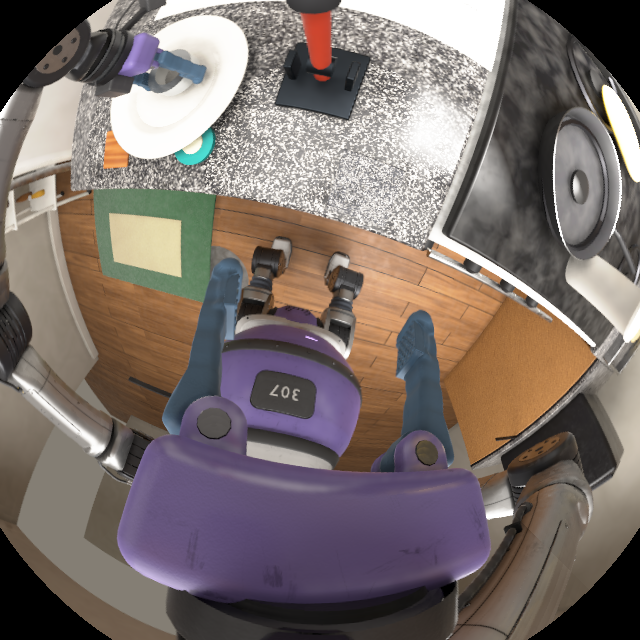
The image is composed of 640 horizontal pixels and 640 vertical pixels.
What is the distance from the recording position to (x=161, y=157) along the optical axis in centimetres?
23.6

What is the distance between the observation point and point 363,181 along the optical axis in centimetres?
26.5

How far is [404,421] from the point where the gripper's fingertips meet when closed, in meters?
0.079

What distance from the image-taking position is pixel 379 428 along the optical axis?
2436 millimetres

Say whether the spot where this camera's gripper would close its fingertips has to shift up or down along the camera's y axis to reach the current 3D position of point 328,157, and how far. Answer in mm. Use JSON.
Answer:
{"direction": "up", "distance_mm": 205}

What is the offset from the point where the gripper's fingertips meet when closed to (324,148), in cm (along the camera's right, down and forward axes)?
(0.2, -21.5, 10.9)

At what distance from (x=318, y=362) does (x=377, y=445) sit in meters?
2.920

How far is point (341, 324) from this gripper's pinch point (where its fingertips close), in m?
0.758

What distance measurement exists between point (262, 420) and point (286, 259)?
979mm

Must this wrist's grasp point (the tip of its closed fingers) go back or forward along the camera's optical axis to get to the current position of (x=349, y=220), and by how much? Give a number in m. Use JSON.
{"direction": "forward", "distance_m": 0.169}

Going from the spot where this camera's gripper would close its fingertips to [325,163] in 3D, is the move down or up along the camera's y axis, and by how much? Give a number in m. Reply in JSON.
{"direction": "up", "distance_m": 0.198}

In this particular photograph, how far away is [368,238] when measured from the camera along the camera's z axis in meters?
1.187

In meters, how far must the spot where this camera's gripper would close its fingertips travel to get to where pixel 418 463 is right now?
0.099

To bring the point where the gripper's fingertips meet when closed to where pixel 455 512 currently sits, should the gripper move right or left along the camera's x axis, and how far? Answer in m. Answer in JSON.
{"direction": "right", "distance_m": 0.028}

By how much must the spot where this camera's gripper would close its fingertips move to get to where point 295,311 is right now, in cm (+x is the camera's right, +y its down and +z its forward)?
(-9.1, -2.0, 67.5)

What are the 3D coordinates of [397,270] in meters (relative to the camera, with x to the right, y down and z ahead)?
(0.459, -0.293, 1.290)

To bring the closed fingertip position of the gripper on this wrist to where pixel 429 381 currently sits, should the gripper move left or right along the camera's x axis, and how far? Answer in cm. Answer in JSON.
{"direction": "right", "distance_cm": 4.5}

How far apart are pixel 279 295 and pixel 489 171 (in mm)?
1311

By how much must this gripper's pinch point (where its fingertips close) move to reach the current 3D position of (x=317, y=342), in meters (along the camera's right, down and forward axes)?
(-0.010, 0.062, 0.392)

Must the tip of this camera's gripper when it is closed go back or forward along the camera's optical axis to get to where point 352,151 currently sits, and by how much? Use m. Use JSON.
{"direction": "forward", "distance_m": 0.106}
